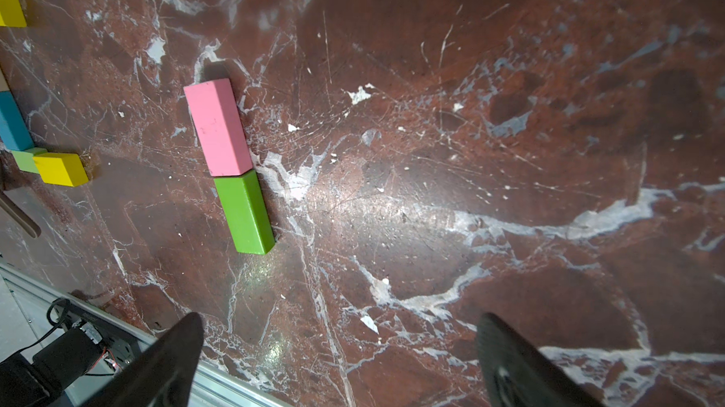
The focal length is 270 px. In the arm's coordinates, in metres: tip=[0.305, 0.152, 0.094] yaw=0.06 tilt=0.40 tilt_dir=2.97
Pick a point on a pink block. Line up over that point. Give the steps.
Pink block: at (210, 97)
Spot straight below the gripper: (394, 203)
Error right in the picture: about -0.120 m
Error up in the picture: about 0.056 m
Picture right, in the arm's axes = (cos(yaw), sin(yaw)) = (cos(0.06), sin(0.06)) = (0.998, 0.060)
Picture up, in the arm's axes = (-sin(yaw), cos(yaw)) = (-0.060, 0.998)
Move = error right * picture right + error up * picture up = -0.120 * (0.998, 0.060) + 0.056 * (-0.060, 0.998) = (-0.123, 0.049) m
New position = tip + move = (0.305, 0.152) + (-0.123, 0.049) = (0.182, 0.201) m
Distance to move = sqrt((-0.123)^2 + 0.049^2) = 0.132 m
Lined up before the move (within 0.02 m)? 0.132 >= 0.02, so no
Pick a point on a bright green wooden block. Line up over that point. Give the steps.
Bright green wooden block: at (239, 195)
Spot straight below the gripper: (394, 203)
Error right in the picture: about -0.107 m
Error up in the picture: about -0.008 m, after correcting for the viewing angle (in raw pixels, the point is above the landing spot)
Picture right, in the arm's axes = (cos(yaw), sin(yaw)) = (cos(0.06), sin(0.06)) = (0.998, 0.060)
Picture up, in the arm's axes = (-sin(yaw), cos(yaw)) = (-0.060, 0.998)
Move = error right * picture right + error up * picture up = -0.107 * (0.998, 0.060) + (-0.008) * (-0.060, 0.998) = (-0.106, -0.014) m
New position = tip + move = (0.305, 0.152) + (-0.106, -0.014) = (0.199, 0.138) m
Distance to move = sqrt((-0.106)^2 + (-0.014)^2) = 0.107 m
Lined up before the move (within 0.02 m)? 0.107 >= 0.02, so no
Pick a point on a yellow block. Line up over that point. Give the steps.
Yellow block: at (60, 168)
Spot straight below the gripper: (394, 203)
Error right in the picture: about -0.341 m
Error up in the picture: about -0.024 m, after correcting for the viewing angle (in raw pixels, the point is above the landing spot)
Picture right, in the arm's axes = (cos(yaw), sin(yaw)) = (cos(0.06), sin(0.06)) = (0.998, 0.060)
Picture up, in the arm's axes = (-sin(yaw), cos(yaw)) = (-0.060, 0.998)
Move = error right * picture right + error up * picture up = -0.341 * (0.998, 0.060) + (-0.024) * (-0.060, 0.998) = (-0.339, -0.044) m
New position = tip + move = (0.305, 0.152) + (-0.339, -0.044) = (-0.034, 0.108) m
Distance to move = sqrt((-0.339)^2 + (-0.044)^2) = 0.342 m
Lined up before the move (within 0.02 m)? 0.342 >= 0.02, so no
